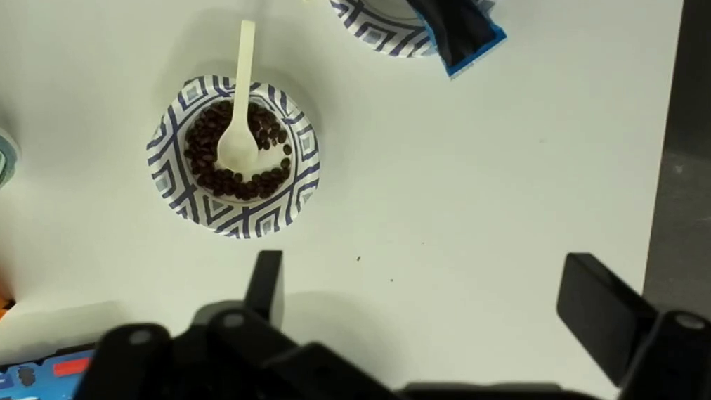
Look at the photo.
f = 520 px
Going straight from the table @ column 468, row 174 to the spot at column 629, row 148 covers 6 inches.
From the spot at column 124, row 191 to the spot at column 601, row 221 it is 18 inches.
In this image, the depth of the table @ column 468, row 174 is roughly 19 inches.
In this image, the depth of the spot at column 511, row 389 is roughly 4 inches.
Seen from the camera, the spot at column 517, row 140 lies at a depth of 19 inches.
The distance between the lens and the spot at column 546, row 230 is 21 inches.
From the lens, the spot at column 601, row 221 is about 20 inches away.
